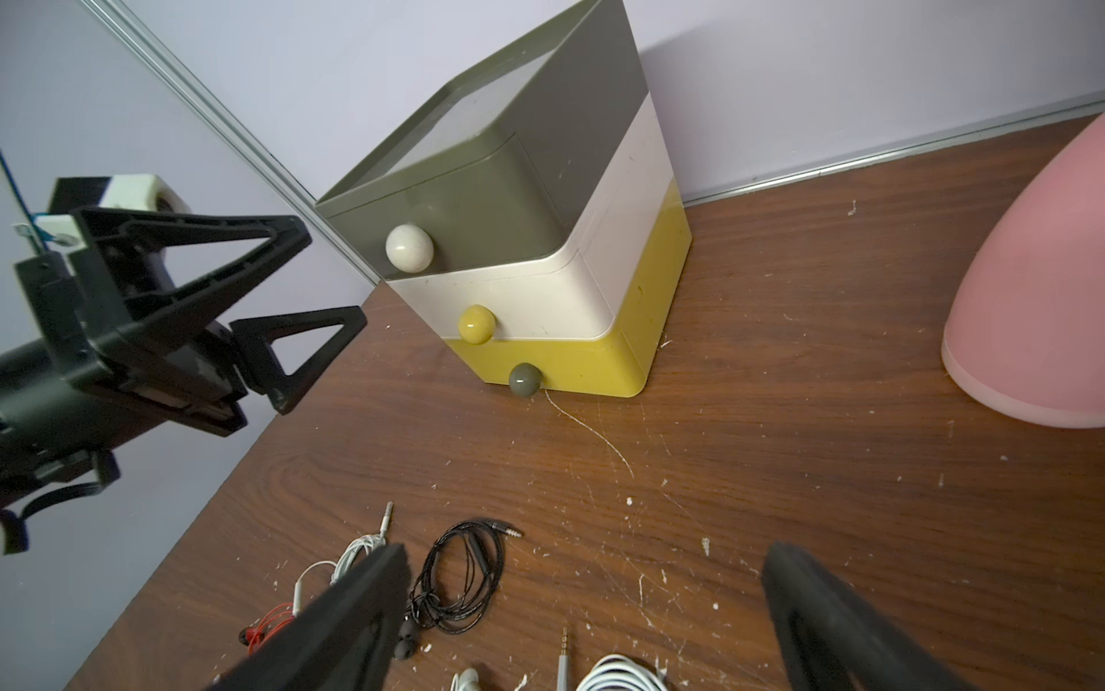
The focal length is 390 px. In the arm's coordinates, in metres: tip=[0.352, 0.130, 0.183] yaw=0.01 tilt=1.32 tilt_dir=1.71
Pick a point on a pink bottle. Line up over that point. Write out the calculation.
Pink bottle: pixel (1022, 353)
Spot straight below the gripper: (725, 686)
Gap right in the image: about 0.179 m
Gap up in the image: about 0.099 m
Image right, in the arm's axes = (cos(yaw), sin(yaw)) = (cos(0.01), sin(0.01)) = (1.000, 0.010)
Image up, in the arm's axes = (-sin(yaw), cos(yaw)) = (-0.010, 1.000)
Move = gap right * image right + gap up * image up = 0.179 * (1.000, 0.010) + 0.099 * (-0.010, 1.000) = (0.178, 0.101) m
Goal = tip + move = (0.352, 0.130) + (0.178, 0.101) = (0.530, 0.231) m
Length of the move = sqrt(0.178^2 + 0.101^2) = 0.205 m
Lined up before the move (within 0.02 m)? 0.205 >= 0.02, so no
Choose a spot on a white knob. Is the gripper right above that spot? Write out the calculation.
White knob: pixel (408, 246)
Spot straight below the gripper: (725, 686)
Gap right in the image: about -0.101 m
Gap up in the image: about 0.184 m
Image right, in the arm's axes = (cos(yaw), sin(yaw)) = (cos(0.01), sin(0.01)) = (1.000, 0.010)
Image up, in the arm's axes = (-sin(yaw), cos(yaw)) = (-0.010, 1.000)
Move = gap right * image right + gap up * image up = -0.101 * (1.000, 0.010) + 0.184 * (-0.010, 1.000) = (-0.103, 0.183) m
Goal = tip + move = (0.352, 0.130) + (-0.103, 0.183) = (0.249, 0.313) m
Length of the move = sqrt((-0.103)^2 + 0.183^2) = 0.210 m
Lined up (within 0.02 m)? 0.210 >= 0.02, so no
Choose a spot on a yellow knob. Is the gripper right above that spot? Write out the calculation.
Yellow knob: pixel (477, 320)
Spot straight below the gripper: (725, 686)
Gap right in the image: about -0.101 m
Gap up in the image: about 0.191 m
Image right, in the arm's axes = (cos(yaw), sin(yaw)) = (cos(0.01), sin(0.01)) = (1.000, 0.010)
Image up, in the arm's axes = (-sin(yaw), cos(yaw)) = (-0.010, 1.000)
Move = gap right * image right + gap up * image up = -0.101 * (1.000, 0.010) + 0.191 * (-0.010, 1.000) = (-0.103, 0.190) m
Goal = tip + move = (0.352, 0.130) + (-0.103, 0.190) = (0.249, 0.320) m
Length of the move = sqrt((-0.103)^2 + 0.190^2) = 0.216 m
Lined up (within 0.02 m)? 0.216 >= 0.02, so no
